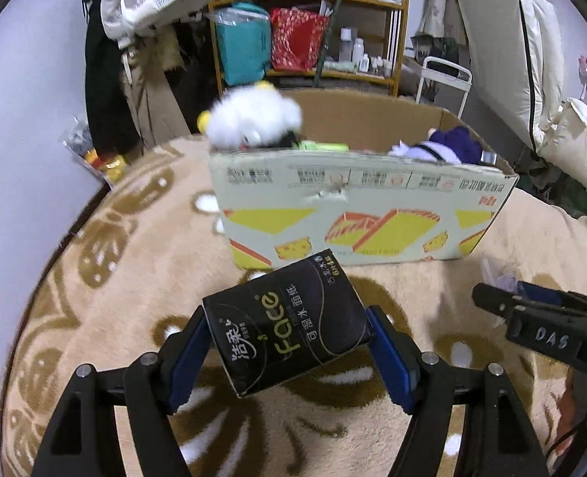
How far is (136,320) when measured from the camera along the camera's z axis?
17.4cm

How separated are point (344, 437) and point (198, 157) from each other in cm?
38.2

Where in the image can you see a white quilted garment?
[533, 63]

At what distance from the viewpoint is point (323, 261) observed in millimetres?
108

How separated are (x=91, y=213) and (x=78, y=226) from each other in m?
0.091

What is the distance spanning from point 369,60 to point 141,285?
41.15 inches

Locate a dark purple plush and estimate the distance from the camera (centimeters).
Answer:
(453, 143), 17.4 centimeters

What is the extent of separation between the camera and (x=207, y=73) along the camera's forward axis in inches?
33.00

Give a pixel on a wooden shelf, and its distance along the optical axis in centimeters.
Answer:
[352, 77], 75.0 centimeters

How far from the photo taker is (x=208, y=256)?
0.212 m

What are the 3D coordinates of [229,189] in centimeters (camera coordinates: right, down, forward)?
(-3.8, -2.9, 14.1)

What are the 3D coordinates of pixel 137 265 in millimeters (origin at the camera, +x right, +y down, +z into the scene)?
(-159, 27, 216)

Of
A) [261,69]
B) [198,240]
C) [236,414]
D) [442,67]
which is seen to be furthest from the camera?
[261,69]

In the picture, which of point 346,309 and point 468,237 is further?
point 468,237

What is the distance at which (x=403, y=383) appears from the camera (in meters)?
0.063

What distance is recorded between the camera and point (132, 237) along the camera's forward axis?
0.243 meters

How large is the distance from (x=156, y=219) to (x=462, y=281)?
0.342 meters

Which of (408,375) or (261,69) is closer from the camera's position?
(408,375)

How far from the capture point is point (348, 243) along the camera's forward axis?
18.6cm

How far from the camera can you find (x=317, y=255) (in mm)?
110
